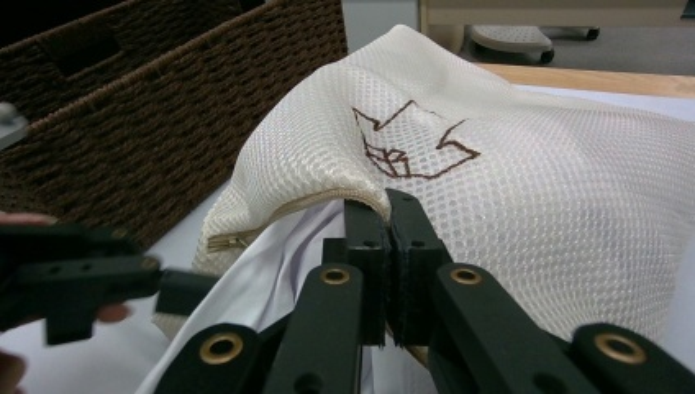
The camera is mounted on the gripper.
the spot at (x=56, y=309) distance from viewpoint - 139 millimetres
the spot at (x=467, y=199) z distance from camera - 128 millimetres
the spot at (x=431, y=327) range from camera - 79 millimetres
the spot at (x=649, y=81) depth estimate - 384 millimetres
